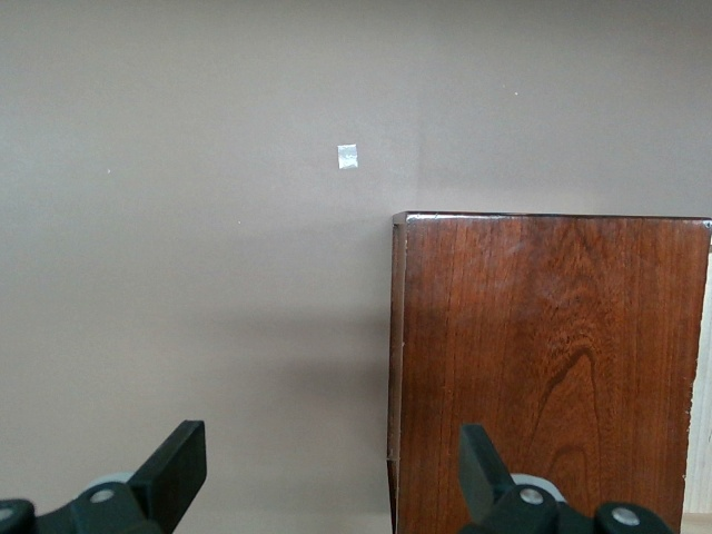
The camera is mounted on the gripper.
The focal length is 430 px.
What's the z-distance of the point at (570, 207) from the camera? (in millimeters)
~564mm
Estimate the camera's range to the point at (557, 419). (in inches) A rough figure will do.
~15in
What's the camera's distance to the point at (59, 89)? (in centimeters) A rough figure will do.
~55cm
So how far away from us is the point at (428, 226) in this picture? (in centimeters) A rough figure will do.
~36cm
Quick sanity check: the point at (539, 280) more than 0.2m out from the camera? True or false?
true
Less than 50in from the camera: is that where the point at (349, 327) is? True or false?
true
